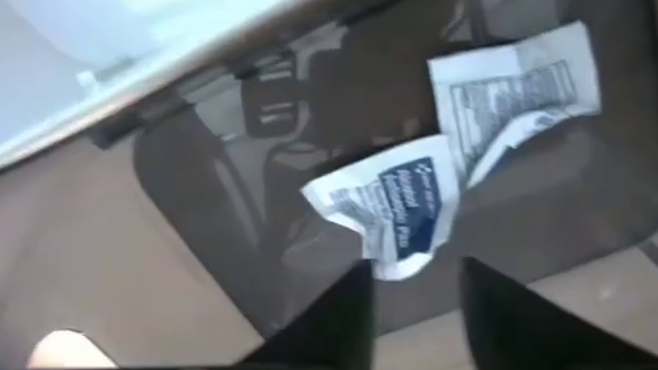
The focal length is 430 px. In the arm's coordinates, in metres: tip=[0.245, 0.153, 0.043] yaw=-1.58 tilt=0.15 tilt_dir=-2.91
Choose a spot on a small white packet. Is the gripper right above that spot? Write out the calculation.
Small white packet: at (389, 196)
Spot straight below the gripper: (400, 202)
Error right in the image ≈ -0.003 m
Error up in the image ≈ 0.002 m
Image right, in the arm's axes = (cos(yaw), sin(yaw)) = (cos(-1.58), sin(-1.58)) = (-0.009, -1.000)
Image up, in the arm's axes = (-sin(yaw), cos(yaw)) = (1.000, -0.009)
Move = error right × image right + error up × image up = -0.003 × (-0.009, -1.000) + 0.002 × (1.000, -0.009) = (0.002, 0.003) m
Target = tip + move = (0.245, 0.153) + (0.002, 0.003) = (0.247, 0.156) m
Length of the move = √(0.002² + 0.003²) = 0.004 m
Lined up (within 0.02 m)? 0.004 < 0.02, so yes
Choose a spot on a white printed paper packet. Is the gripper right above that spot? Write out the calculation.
White printed paper packet: at (503, 82)
Spot straight below the gripper: (400, 202)
Error right in the image ≈ 0.033 m
Error up in the image ≈ 0.037 m
Image right, in the arm's axes = (cos(yaw), sin(yaw)) = (cos(-1.58), sin(-1.58)) = (-0.009, -1.000)
Image up, in the arm's axes = (-sin(yaw), cos(yaw)) = (1.000, -0.009)
Move = error right × image right + error up × image up = 0.033 × (-0.009, -1.000) + 0.037 × (1.000, -0.009) = (0.037, -0.033) m
Target = tip + move = (0.245, 0.153) + (0.037, -0.033) = (0.282, 0.120) m
Length of the move = √(0.037² + (-0.033)²) = 0.050 m
Lined up (within 0.02 m)? 0.050 ≥ 0.02, so no
